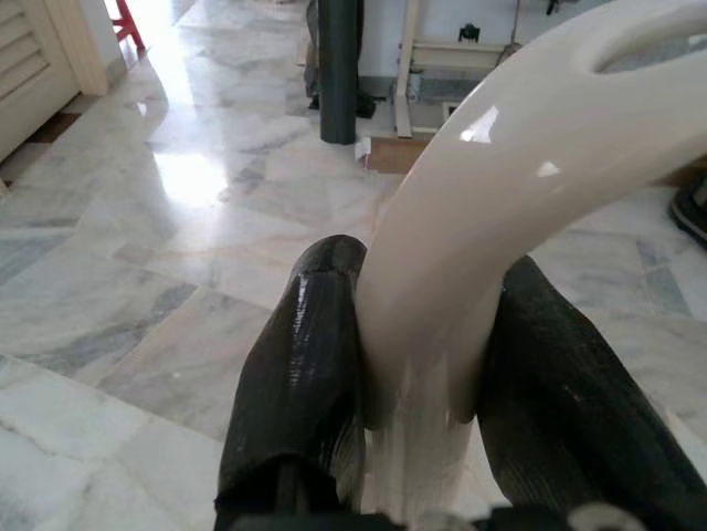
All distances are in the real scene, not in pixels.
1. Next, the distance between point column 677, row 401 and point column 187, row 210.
That's roughly 49.1in.
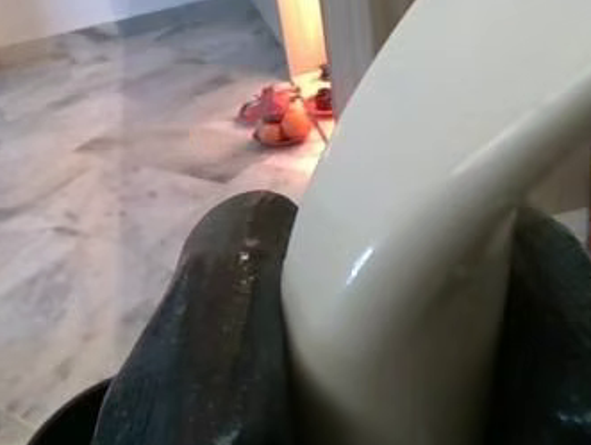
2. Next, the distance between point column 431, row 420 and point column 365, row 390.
That's roughly 0.3in.
